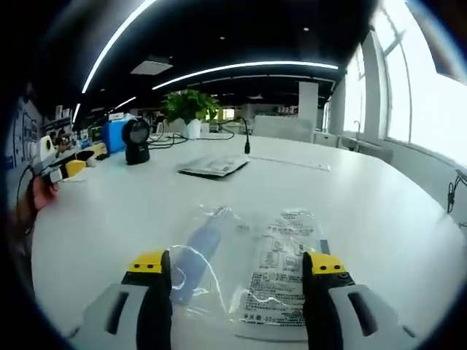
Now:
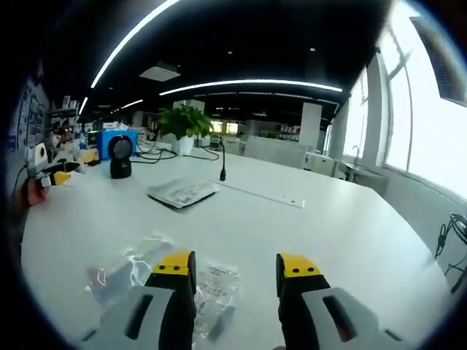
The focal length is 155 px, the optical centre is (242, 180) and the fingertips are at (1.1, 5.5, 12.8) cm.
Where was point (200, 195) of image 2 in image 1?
[236, 164]
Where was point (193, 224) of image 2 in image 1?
[243, 188]
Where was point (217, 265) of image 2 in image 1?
[287, 211]
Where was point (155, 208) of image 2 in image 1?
[193, 181]
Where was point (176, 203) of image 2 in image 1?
[218, 172]
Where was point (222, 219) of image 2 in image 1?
[268, 181]
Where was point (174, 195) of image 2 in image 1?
[210, 166]
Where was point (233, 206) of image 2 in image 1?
[270, 171]
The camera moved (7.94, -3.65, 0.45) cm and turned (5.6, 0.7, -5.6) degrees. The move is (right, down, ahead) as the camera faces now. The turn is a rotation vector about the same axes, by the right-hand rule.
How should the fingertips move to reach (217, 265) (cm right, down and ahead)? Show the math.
Match in image 1: (287, 211)
Lens distortion: too large to triangulate
Estimated depth ≈ 16.7 cm
Right of the camera ≈ -3.1 cm
Down from the camera ≈ 10.5 cm
Offset = (right, down, depth) − fingertips = (-3.1, 10.5, 16.7) − (1.1, 5.5, 12.8) = (-4.2, 5.0, 3.9) cm
Would the fingertips close on that exact spot? no
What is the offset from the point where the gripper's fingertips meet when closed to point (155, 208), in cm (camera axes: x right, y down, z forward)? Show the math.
Match in image 1: (193, 181)
Lens distortion: too large to triangulate
Estimated depth ≈ 27.1 cm
Right of the camera ≈ -17.4 cm
Down from the camera ≈ 5.6 cm
Offset = (right, down, depth) − fingertips = (-17.4, 5.6, 27.1) − (1.1, 5.5, 12.8) = (-18.5, 0.1, 14.3) cm
Would the fingertips close on that exact spot? no
